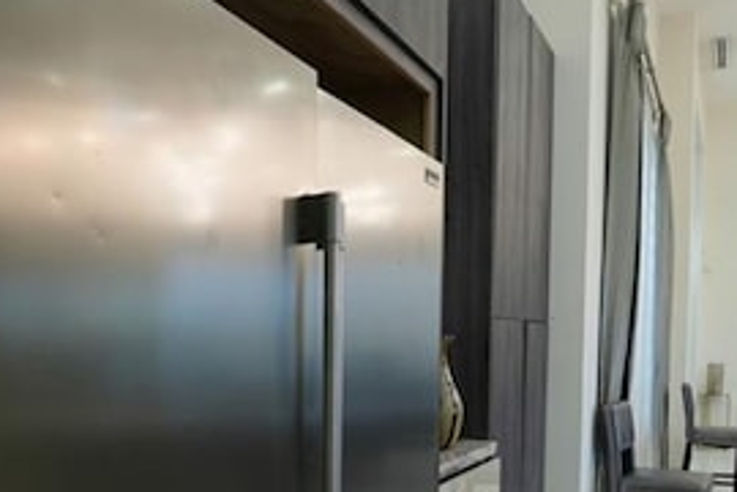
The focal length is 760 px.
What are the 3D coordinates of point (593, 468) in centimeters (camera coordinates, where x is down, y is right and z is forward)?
(117, 115, 395)

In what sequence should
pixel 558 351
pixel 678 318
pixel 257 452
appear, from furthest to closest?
1. pixel 678 318
2. pixel 558 351
3. pixel 257 452

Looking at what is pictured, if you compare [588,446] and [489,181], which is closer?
[489,181]

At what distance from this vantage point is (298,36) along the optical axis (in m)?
1.85

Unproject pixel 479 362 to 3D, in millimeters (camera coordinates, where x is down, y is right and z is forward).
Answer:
(447, 403, 2874)

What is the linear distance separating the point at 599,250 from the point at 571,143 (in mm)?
607

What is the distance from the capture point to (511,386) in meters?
3.09

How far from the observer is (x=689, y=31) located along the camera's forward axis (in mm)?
6957

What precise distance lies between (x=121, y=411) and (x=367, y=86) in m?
1.53

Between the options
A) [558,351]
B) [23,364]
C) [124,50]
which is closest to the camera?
[23,364]

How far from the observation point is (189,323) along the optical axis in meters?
0.99

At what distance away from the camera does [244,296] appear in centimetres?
111

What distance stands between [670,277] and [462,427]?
3857 millimetres

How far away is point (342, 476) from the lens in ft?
4.70

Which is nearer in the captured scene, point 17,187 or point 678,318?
point 17,187

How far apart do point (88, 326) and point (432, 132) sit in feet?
5.05

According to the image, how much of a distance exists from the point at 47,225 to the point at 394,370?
3.49 feet

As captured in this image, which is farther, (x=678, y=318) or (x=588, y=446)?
(x=678, y=318)

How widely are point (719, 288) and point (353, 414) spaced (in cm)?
826

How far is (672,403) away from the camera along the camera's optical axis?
21.5 ft

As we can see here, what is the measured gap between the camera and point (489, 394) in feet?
9.35

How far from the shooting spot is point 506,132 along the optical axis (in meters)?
3.10

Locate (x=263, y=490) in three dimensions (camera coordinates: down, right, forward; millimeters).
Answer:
(386, -167, 1148)
